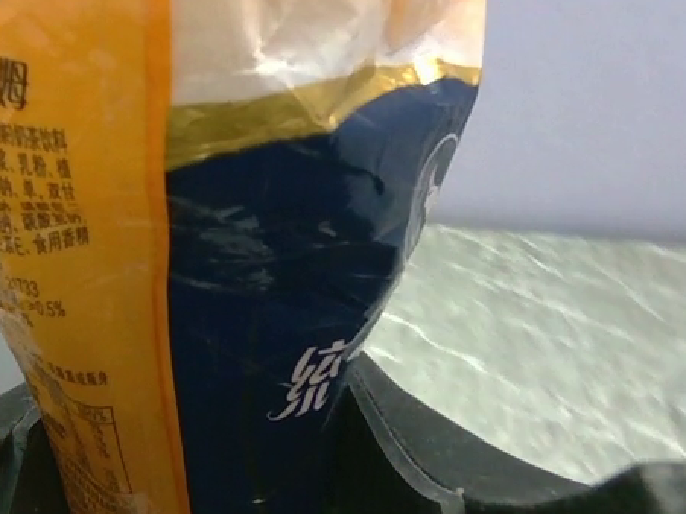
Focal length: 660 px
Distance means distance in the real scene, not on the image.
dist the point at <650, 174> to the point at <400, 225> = 71.6 cm.
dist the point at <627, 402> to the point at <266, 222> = 62.6 cm.
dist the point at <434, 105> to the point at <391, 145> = 0.8 cm.
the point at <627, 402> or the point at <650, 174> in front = The point at <627, 402>.
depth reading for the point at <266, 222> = 6.9 cm.
